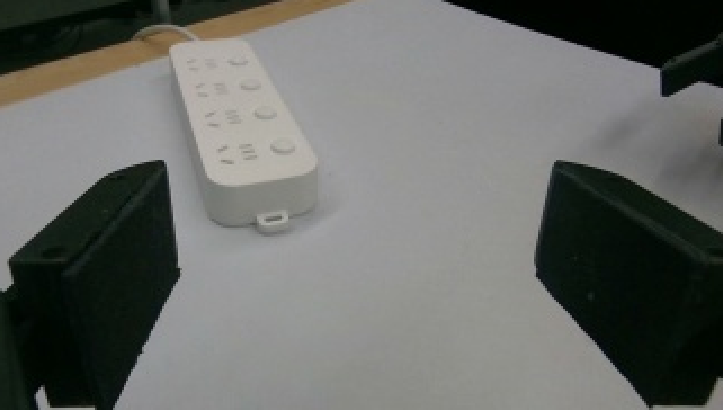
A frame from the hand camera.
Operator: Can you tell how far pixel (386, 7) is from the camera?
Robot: 24.5in.
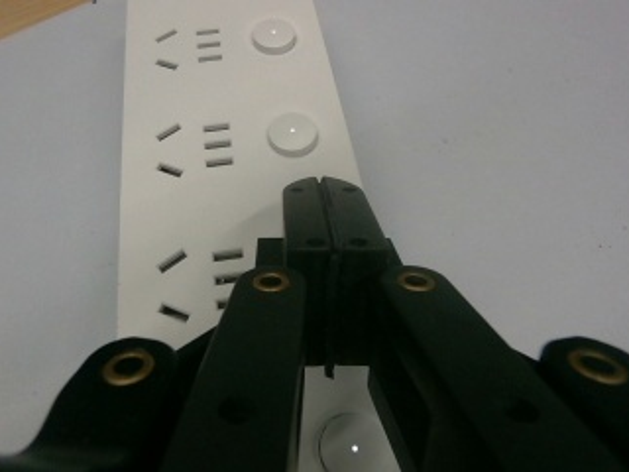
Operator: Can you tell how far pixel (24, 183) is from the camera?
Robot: 6.0in.
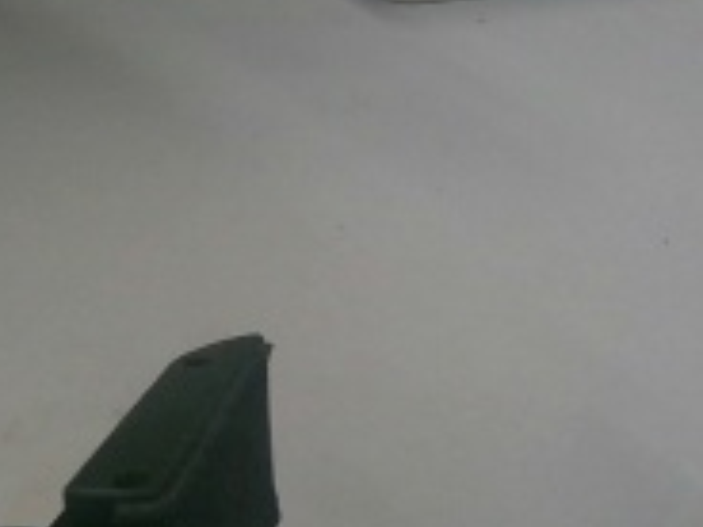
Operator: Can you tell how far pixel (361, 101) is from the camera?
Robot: 10.7in.
